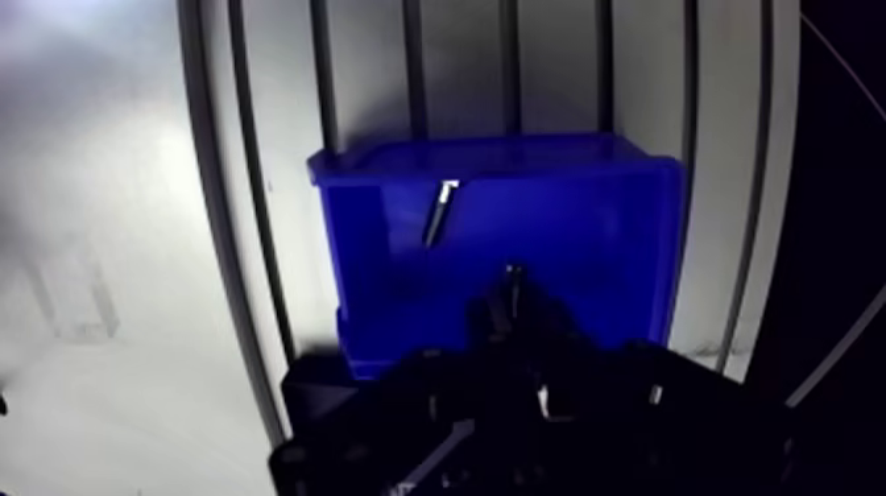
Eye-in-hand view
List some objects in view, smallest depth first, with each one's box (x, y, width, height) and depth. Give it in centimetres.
- black marker: [423, 181, 37, 67]; 26.5 cm
- blue plastic bin: [310, 133, 374, 246]; 27.2 cm

